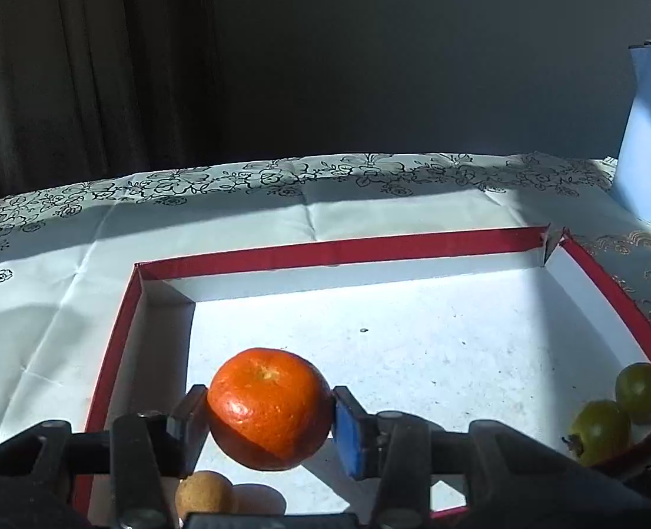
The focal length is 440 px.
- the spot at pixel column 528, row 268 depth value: 32 centimeters
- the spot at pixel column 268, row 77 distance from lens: 113 centimeters
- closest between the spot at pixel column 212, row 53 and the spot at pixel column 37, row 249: the spot at pixel column 37, row 249
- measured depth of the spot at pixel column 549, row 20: 101 centimeters
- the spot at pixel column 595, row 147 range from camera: 119 centimeters
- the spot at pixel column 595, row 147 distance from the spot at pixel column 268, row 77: 104 centimeters
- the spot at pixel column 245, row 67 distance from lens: 112 centimeters
